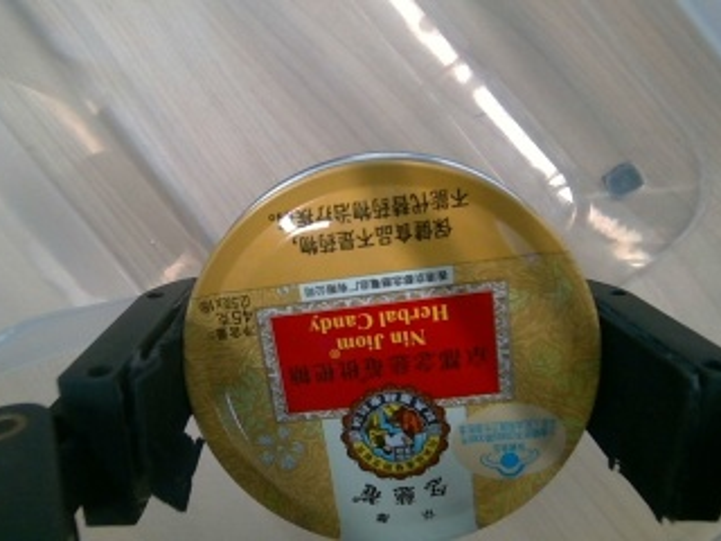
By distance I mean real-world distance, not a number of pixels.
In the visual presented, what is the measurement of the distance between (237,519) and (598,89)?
0.629ft

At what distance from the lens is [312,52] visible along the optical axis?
16.5cm

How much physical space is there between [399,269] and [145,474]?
4.4 cm

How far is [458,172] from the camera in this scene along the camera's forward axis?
65 mm

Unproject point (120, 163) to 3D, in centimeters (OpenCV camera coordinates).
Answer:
(-8.3, -3.7, 16.5)

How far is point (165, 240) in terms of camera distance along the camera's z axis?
0.544ft

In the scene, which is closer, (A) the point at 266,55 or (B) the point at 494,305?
(B) the point at 494,305

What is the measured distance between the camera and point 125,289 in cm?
16.6

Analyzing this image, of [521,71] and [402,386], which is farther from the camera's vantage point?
[521,71]

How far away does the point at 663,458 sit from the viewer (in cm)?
6.8

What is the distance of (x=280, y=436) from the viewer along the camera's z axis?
0.238 ft

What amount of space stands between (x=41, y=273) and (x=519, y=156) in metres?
0.169

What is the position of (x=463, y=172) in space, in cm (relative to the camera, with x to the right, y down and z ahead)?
(1.3, -1.3, 6.6)

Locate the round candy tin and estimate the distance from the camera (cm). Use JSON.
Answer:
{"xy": [390, 348], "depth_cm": 6.9}

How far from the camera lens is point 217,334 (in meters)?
0.071

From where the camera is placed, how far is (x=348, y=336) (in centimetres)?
6.9

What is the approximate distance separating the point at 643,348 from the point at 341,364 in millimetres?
42
